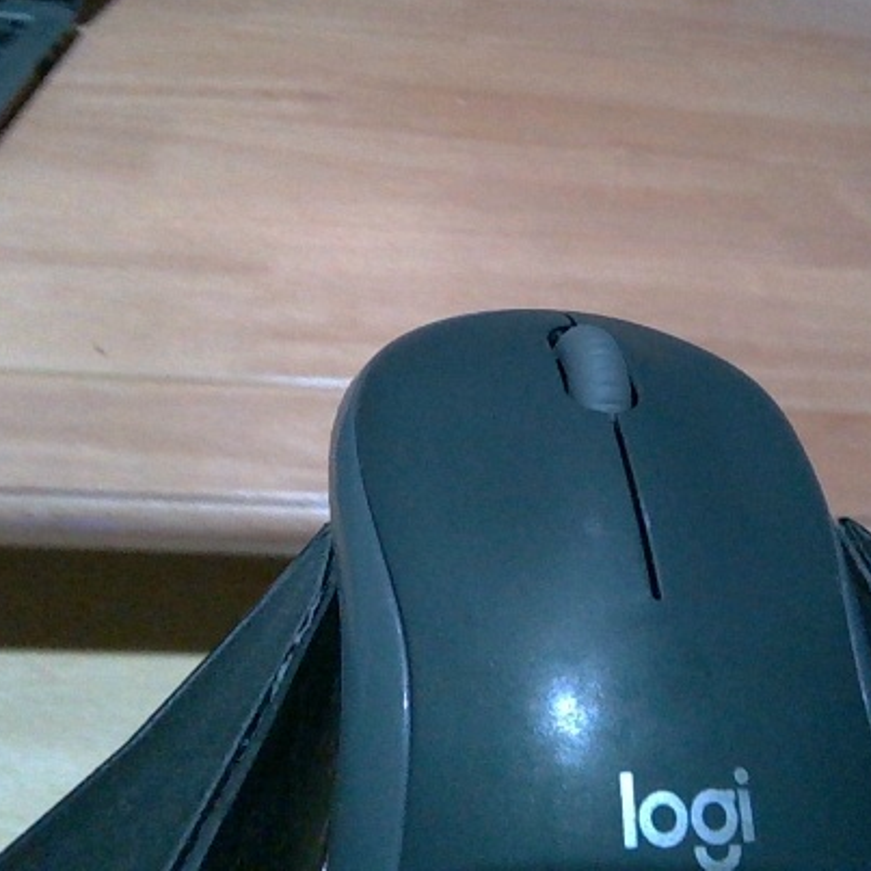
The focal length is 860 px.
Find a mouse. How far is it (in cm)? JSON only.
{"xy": [608, 666], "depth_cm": 7.3}
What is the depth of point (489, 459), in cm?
8.8
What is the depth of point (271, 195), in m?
0.316
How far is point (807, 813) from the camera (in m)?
0.070
